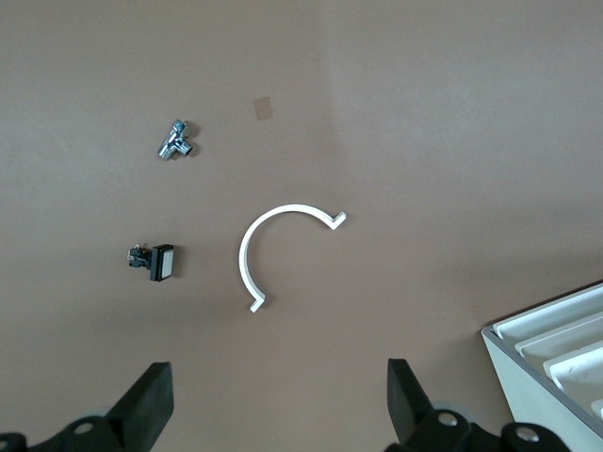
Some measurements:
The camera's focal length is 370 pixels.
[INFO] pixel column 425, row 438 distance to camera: 96 mm
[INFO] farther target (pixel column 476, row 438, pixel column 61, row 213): pixel column 61, row 213
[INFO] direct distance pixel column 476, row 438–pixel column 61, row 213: 609 mm
